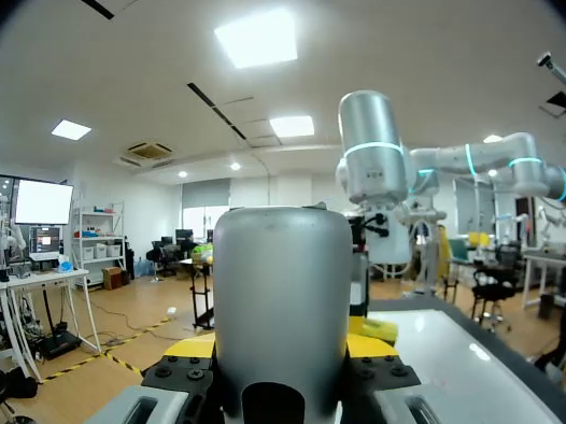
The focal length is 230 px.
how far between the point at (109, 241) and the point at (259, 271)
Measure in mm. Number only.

5235

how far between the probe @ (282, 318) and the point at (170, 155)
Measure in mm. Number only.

4781

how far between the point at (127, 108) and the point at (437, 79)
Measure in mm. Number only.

3620

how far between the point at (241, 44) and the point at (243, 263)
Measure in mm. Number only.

2044

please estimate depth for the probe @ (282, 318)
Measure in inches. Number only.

2.5

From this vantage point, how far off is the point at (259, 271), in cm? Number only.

6.7

